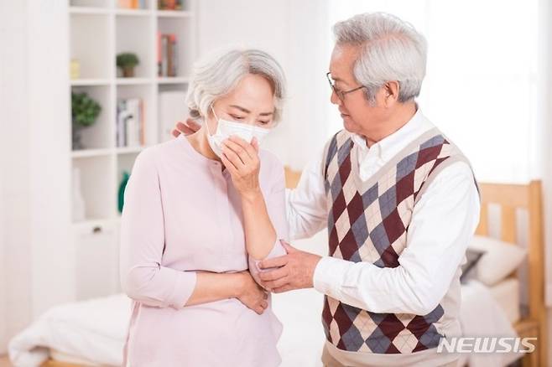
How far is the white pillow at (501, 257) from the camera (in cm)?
375.2
